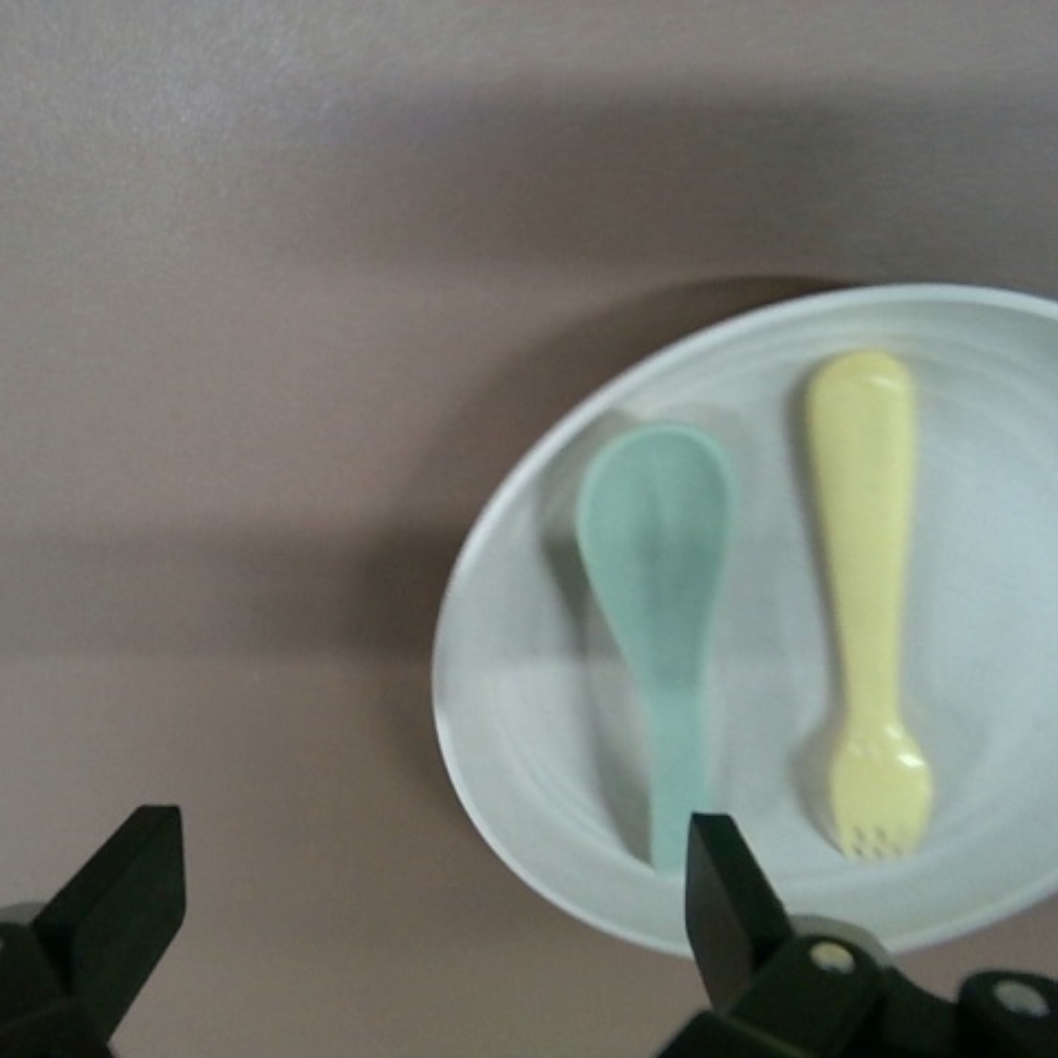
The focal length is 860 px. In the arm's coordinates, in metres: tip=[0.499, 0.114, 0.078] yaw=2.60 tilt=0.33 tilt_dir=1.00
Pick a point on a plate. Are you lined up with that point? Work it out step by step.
Plate: pixel (1048, 552)
Spot straight below the gripper: (450, 686)
Offset right in the picture ~ 0.154 m
Offset up in the picture ~ 0.029 m
Picture right, in the arm's axes = (cos(yaw), sin(yaw)) = (cos(2.60), sin(2.60)) = (-0.857, 0.516)
Picture up, in the arm's axes = (-sin(yaw), cos(yaw)) = (-0.516, -0.857)
Move = offset right * picture right + offset up * picture up = 0.154 * (-0.857, 0.516) + 0.029 * (-0.516, -0.857) = (-0.147, 0.055) m
Target = tip + move = (0.499, 0.114) + (-0.147, 0.055) = (0.352, 0.169) m
Distance to move = sqrt((-0.147)**2 + 0.055**2) = 0.157 m
Lined up (within 0.02 m)? 0.157 >= 0.02, so no
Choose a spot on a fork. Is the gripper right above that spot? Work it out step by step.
Fork: pixel (862, 391)
Spot straight below the gripper: (450, 686)
Offset right in the picture ~ 0.097 m
Offset up in the picture ~ 0.073 m
Picture right, in the arm's axes = (cos(yaw), sin(yaw)) = (cos(2.60), sin(2.60)) = (-0.857, 0.516)
Picture up, in the arm's axes = (-sin(yaw), cos(yaw)) = (-0.516, -0.857)
Move = offset right * picture right + offset up * picture up = 0.097 * (-0.857, 0.516) + 0.073 * (-0.516, -0.857) = (-0.121, -0.013) m
Target = tip + move = (0.499, 0.114) + (-0.121, -0.013) = (0.378, 0.101) m
Distance to move = sqrt((-0.121)**2 + (-0.013)**2) = 0.122 m
Lined up (within 0.02 m)? 0.122 >= 0.02, so no
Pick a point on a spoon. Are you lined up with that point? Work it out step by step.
Spoon: pixel (655, 490)
Spot straight below the gripper: (450, 686)
Offset right in the picture ~ 0.050 m
Offset up in the picture ~ 0.051 m
Picture right, in the arm's axes = (cos(yaw), sin(yaw)) = (cos(2.60), sin(2.60)) = (-0.857, 0.516)
Picture up, in the arm's axes = (-sin(yaw), cos(yaw)) = (-0.516, -0.857)
Move = offset right * picture right + offset up * picture up = 0.050 * (-0.857, 0.516) + 0.051 * (-0.516, -0.857) = (-0.069, -0.018) m
Target = tip + move = (0.499, 0.114) + (-0.069, -0.018) = (0.430, 0.096) m
Distance to move = sqrt((-0.069)**2 + (-0.018)**2) = 0.071 m
Lined up (within 0.02 m)? 0.071 >= 0.02, so no
